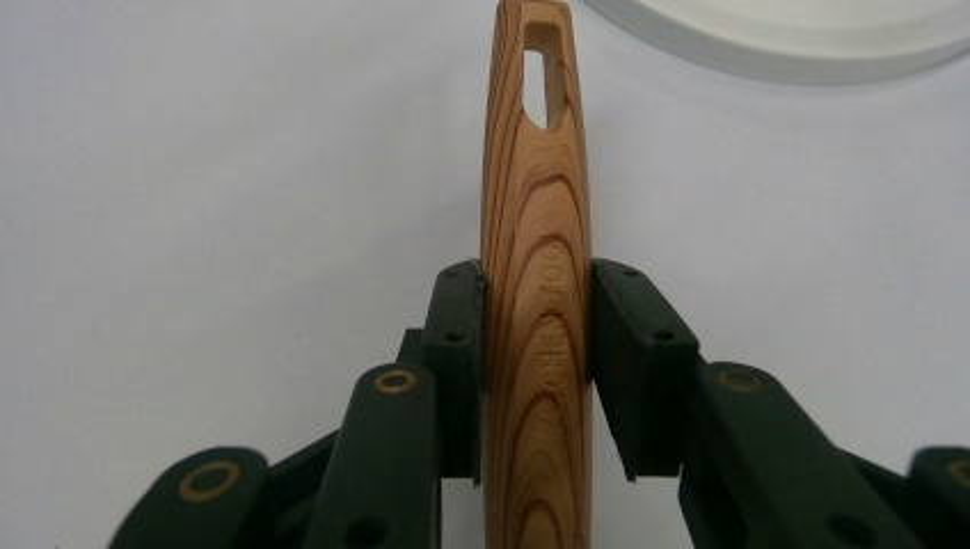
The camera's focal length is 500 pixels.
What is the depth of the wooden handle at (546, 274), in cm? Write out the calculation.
Real span ≈ 1.9 cm
Endpoints: (486, 274), (586, 274)
Span in pixels = 586 - 486 = 100 px
Distance from the camera = focal length · real span / span in pixels = 500 · 1.9 / 100 = 9.5 cm
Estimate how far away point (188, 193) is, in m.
0.144
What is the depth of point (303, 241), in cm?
14.1
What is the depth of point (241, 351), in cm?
13.3
